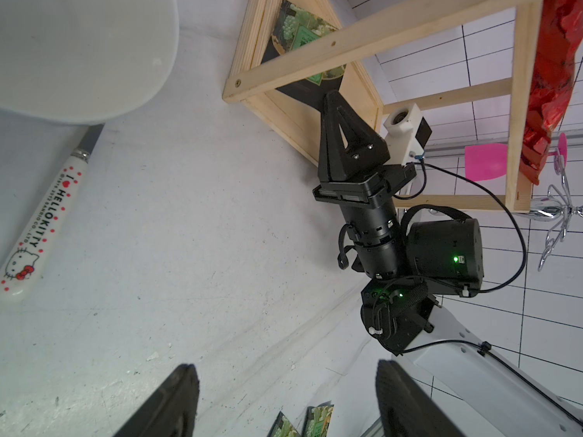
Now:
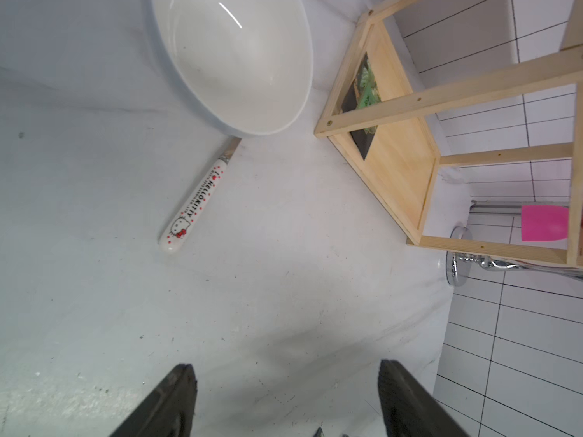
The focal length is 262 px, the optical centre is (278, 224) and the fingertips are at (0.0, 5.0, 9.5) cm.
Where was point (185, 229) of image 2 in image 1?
[32, 265]
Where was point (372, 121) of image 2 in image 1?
[285, 77]
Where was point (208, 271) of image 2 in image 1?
[93, 303]
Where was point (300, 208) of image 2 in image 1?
[218, 194]
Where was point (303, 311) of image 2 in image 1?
[242, 308]
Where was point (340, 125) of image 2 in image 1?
[250, 85]
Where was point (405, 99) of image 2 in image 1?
[317, 45]
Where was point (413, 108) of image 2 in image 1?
[328, 56]
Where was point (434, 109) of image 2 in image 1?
[353, 55]
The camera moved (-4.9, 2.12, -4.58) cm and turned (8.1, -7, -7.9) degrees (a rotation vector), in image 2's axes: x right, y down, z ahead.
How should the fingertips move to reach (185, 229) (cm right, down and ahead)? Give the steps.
Match in image 1: (32, 265)
Lens distortion: small
Corrected for the turn = (32, 265) rotated by (-8.1, 7, 7.9) degrees = (76, 268)
Shift in x = 76 - 185 = -109 px
Pixels from centre = 76 - 278 = -202 px
Depth = (focal length * move right - pixels from centre * move ahead) / shift = (262 * (-4.9) - (-202) * (-4.58)) / (-109) = (-1283.8 - 925.16) / (-109) = -2208.96 / (-109) = 20.3 cm
Right of the camera = (x - centre x) * depth / focal length = (185 - 278) * 20.3 / 262 = -7.2 cm
Down from the camera = (y - centre y) * depth / focal length = (229 - 224) * 20.3 / 262 = 0.4 cm
From the fingertips = (right, down, depth) - fingertips = (-7.2, 0.4, 20.3) - (0.0, 5.0, 9.5) = (-7.2, -4.6, 10.8) cm
If I closed now, would that point be between the fingertips? no
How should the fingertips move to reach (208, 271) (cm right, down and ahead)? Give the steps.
Match in image 1: (93, 303)
Lens distortion: small
Corrected for the turn = (93, 303) rotated by (-8.1, 7, 7.9) degrees = (119, 314)
Shift in x = 119 - 208 = -89 px
Pixels from centre = 119 - 278 = -159 px
Depth = (focal length * move right - pixels from centre * move ahead) / shift = (262 * (-4.9) - (-159) * (-4.58)) / (-89) = (-1283.8 - 728.22) / (-89) = -2012.02 / (-89) = 22.6 cm
Right of the camera ~ -6.1 cm
Down from the camera ~ 3.8 cm
From the fingertips = (right, down, depth) - fingertips = (-6.1, 3.8, 22.6) - (0.0, 5.0, 9.5) = (-6.1, -1.2, 13.1) cm
If I closed now, would that point be between the fingertips? no
